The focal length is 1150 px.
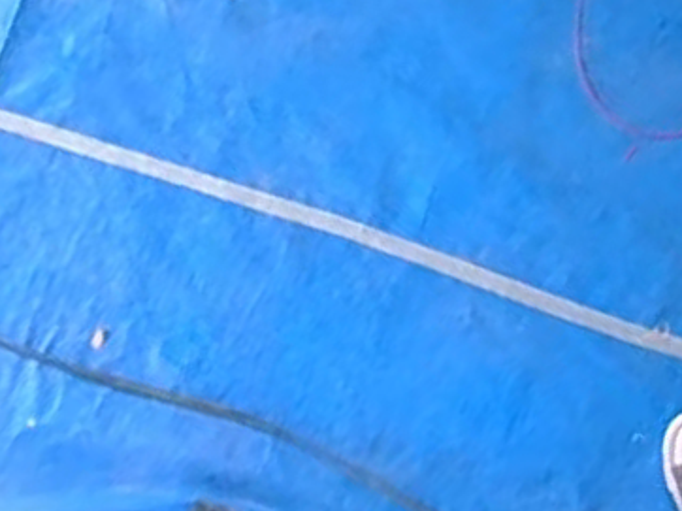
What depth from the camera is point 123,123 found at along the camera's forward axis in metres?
1.534

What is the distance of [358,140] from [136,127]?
294 millimetres

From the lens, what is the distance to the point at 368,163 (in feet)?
4.937

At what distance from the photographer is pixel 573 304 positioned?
145.4 cm

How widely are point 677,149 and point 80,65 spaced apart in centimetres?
79.6

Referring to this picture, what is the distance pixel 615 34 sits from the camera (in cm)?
150.3

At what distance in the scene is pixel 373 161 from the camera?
4.932ft

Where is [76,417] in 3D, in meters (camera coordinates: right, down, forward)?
(-0.331, 0.202, 1.483)

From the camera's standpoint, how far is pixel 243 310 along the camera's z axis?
1.498 metres

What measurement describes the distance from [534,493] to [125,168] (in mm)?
668

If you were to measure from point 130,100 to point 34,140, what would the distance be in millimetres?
134

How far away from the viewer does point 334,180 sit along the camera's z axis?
1507 millimetres

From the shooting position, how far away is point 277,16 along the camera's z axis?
154.9 centimetres

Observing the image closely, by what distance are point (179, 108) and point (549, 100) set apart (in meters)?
0.489

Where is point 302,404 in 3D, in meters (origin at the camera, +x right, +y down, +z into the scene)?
(-0.048, 0.187, 1.469)

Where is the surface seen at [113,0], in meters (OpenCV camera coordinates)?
(-0.305, -0.342, 1.558)

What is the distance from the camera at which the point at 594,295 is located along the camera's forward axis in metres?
1.453

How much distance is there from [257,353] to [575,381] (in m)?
0.405
